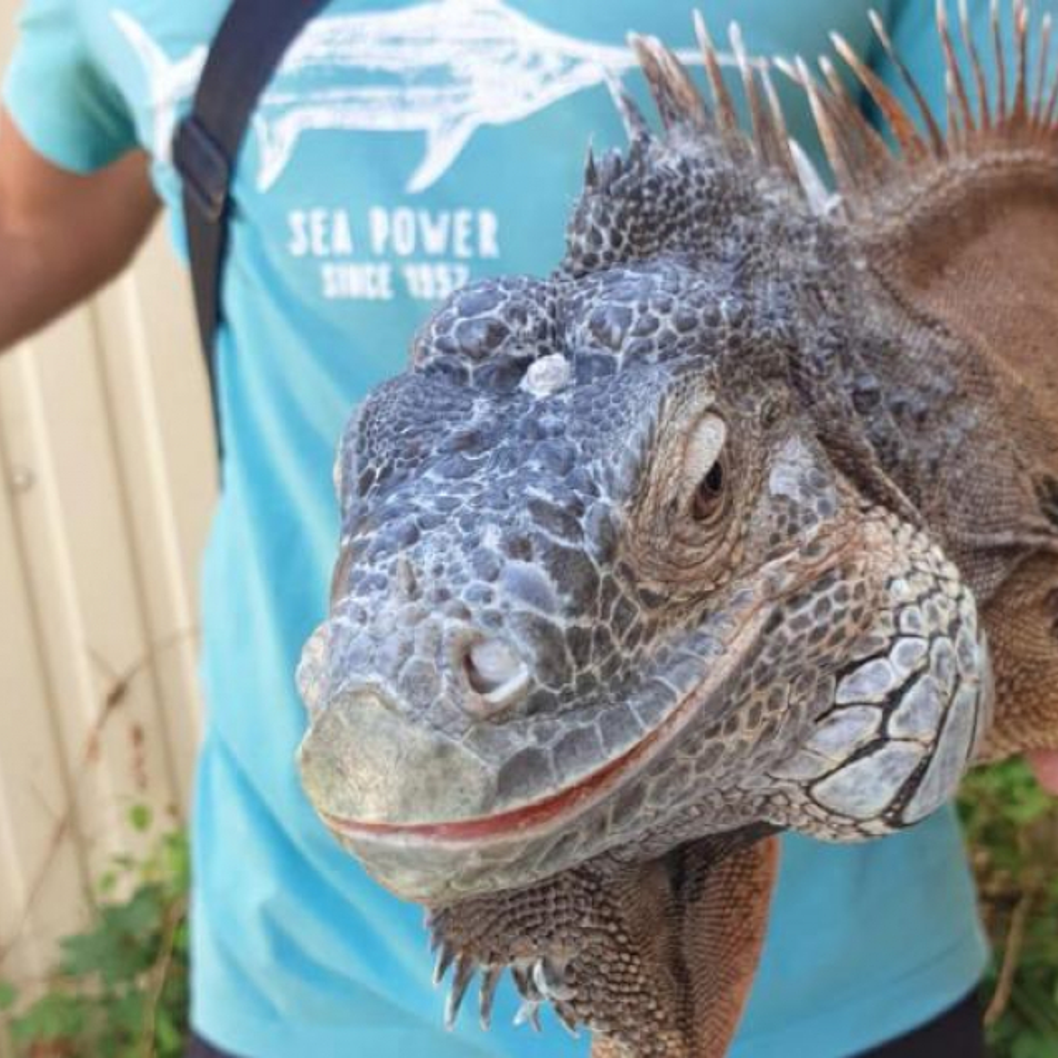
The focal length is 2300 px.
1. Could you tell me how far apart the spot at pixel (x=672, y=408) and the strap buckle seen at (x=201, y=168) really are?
434 millimetres
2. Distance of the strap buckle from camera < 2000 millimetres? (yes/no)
Yes
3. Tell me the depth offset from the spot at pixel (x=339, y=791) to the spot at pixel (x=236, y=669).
523 millimetres
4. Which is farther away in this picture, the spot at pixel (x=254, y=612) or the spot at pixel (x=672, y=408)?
The spot at pixel (x=254, y=612)
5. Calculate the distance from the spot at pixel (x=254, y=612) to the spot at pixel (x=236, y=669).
34 millimetres
